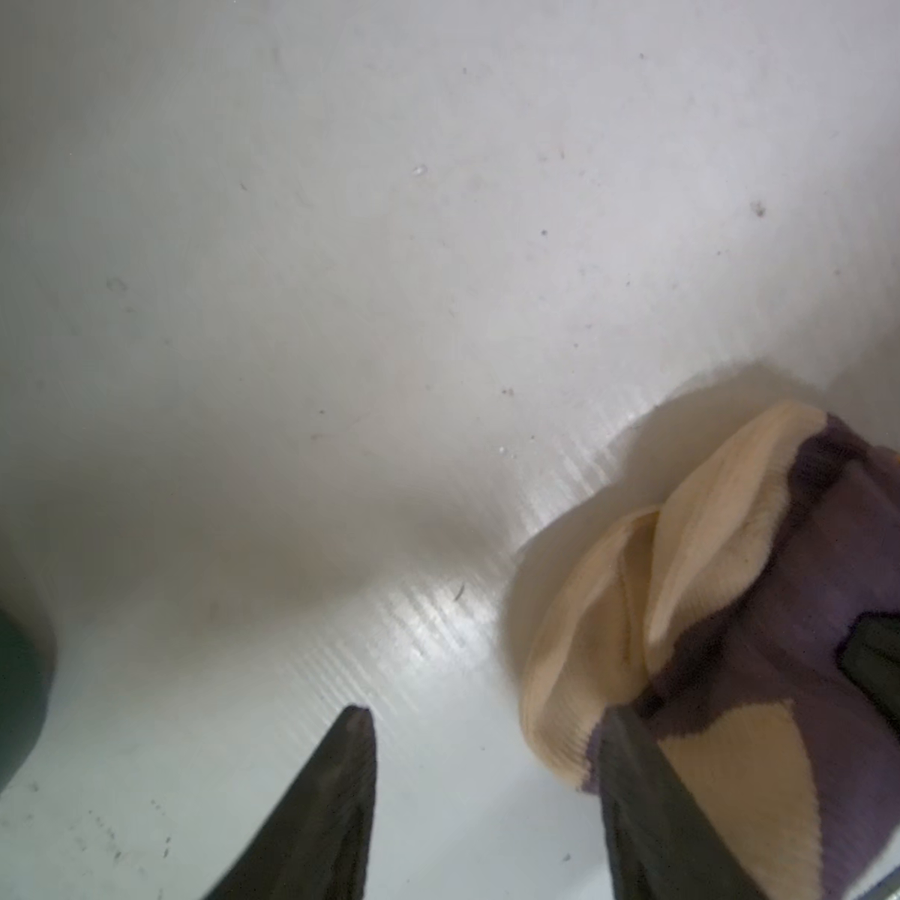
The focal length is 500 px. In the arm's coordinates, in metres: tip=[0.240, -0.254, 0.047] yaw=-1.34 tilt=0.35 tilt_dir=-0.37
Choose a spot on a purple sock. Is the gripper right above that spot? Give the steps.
Purple sock: pixel (784, 623)
Spot straight below the gripper: (456, 633)
Error right in the picture ≈ 0.078 m
Error up in the picture ≈ 0.006 m
Picture right, in the arm's axes = (cos(yaw), sin(yaw)) = (cos(-1.34), sin(-1.34)) = (0.229, -0.973)
Picture up, in the arm's axes = (-sin(yaw), cos(yaw)) = (0.973, 0.229)
Move = error right × picture right + error up × picture up = 0.078 × (0.229, -0.973) + 0.006 × (0.973, 0.229) = (0.024, -0.075) m
Target = tip + move = (0.240, -0.254) + (0.024, -0.075) = (0.264, -0.329) m
Length of the move = √(0.024² + (-0.075)²) = 0.079 m
Lined up (within 0.02 m)? 0.079 ≥ 0.02, so no
